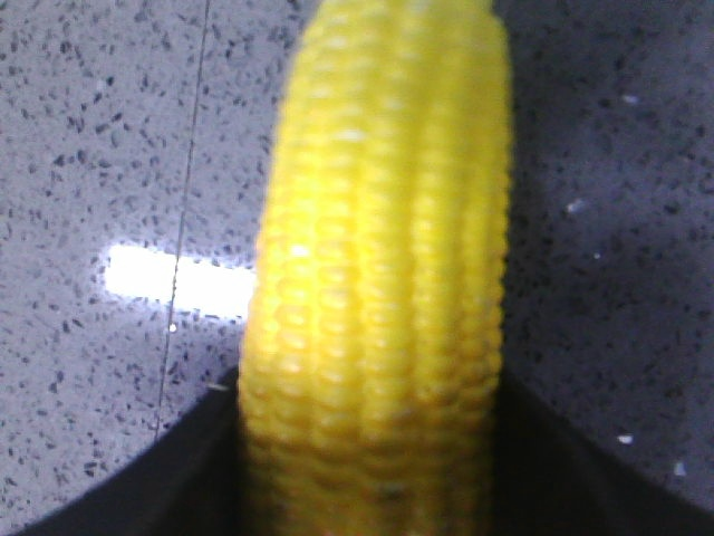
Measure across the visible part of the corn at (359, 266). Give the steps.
Actual span ≈ 4.2 cm
Endpoints: (258, 262), (500, 273)
Span in pixels = √((500 − 258)² + (273 − 262)²) = 242 px
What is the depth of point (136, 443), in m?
0.140
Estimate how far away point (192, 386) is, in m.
0.137
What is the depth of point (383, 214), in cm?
8.4
